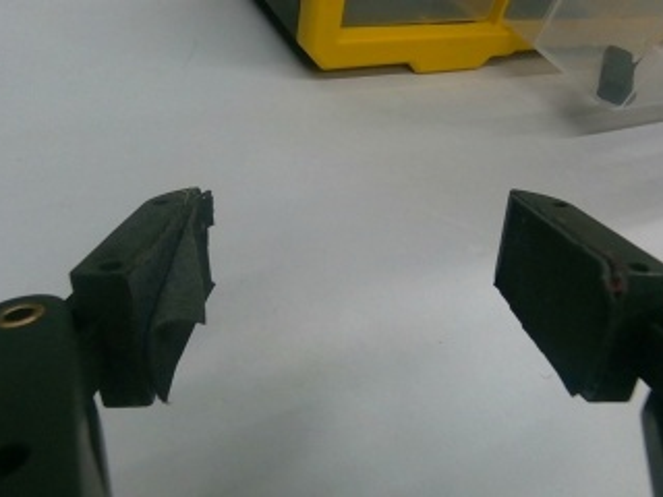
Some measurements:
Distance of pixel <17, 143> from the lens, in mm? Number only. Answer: 180
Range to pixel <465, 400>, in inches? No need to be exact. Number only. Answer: 6
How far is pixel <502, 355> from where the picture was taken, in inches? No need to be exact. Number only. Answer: 6
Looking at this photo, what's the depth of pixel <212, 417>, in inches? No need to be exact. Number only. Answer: 5
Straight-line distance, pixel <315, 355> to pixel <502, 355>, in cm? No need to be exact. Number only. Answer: 6
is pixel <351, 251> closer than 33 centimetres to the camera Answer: Yes
